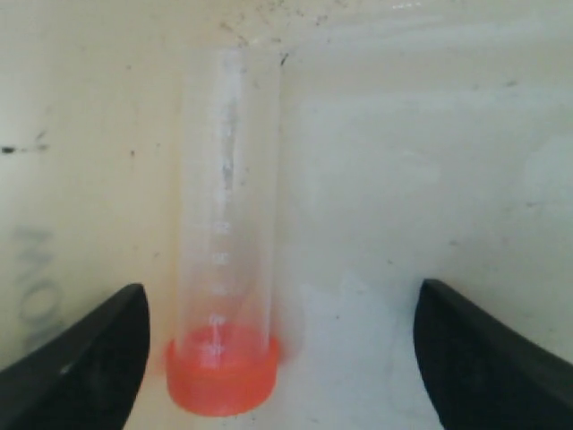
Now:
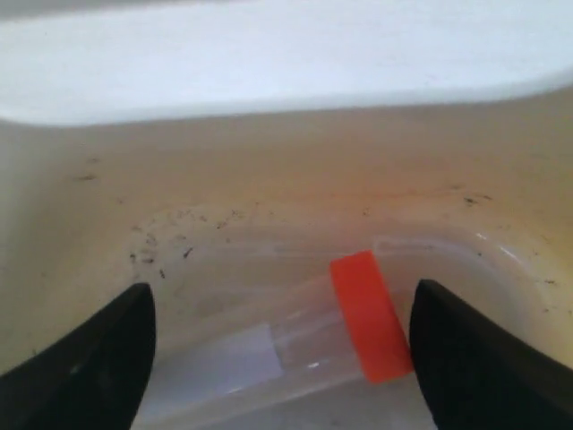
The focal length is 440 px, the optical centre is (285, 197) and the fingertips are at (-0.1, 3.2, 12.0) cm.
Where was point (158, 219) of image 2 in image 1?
[248, 15]
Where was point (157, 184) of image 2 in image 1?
out of view
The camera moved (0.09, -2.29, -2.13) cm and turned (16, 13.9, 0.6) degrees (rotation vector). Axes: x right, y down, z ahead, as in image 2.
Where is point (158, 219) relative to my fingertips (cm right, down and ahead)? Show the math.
Match in image 1: (248, 15)
Lens distortion: small
Without the rotation = (248, 15) rotated by (-16, -13.9, -0.6) degrees = (141, 143)
Parallax in y = 143 - 219 = -76 px
Pixels from centre = 143 - 197 = -54 px
Depth = (focal length × move down - pixels from centre × move ahead) / parallax = (440 × (-2.29) - (-54) × (-2.13)) / (-76) = (-1007.6 - 115.02) / (-76) = -1122.62 / (-76) = 14.8 cm
Right of the camera = (x - centre x) × depth / focal length = (158 - 285) × 14.8 / 440 = -4.3 cm
Down from the camera = (y - centre y) × depth / focal length = (219 - 197) × 14.8 / 440 = 0.7 cm
Offset = (right, down, depth) - fingertips = (-4.3, 0.7, 14.8) - (-0.1, 3.2, 12.0) = (-4.2, -2.5, 2.8) cm
Between the fingers? no
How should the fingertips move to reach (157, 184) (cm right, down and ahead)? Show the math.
Match in image 1: out of view, so can't triangulate
Estimated depth ≈ 11.3 cm
Right of the camera = (x - centre x) × depth / focal length = (157 - 285) × 11.3 / 440 = -3.3 cm
Down from the camera = (y - centre y) × depth / focal length = (184 - 197) × 11.3 / 440 = -0.3 cm
Offset = (right, down, depth) - fingertips = (-3.3, -0.3, 11.3) - (-0.1, 3.2, 12.0) = (-3.2, -3.5, -0.7) cm
Between the fingers? no
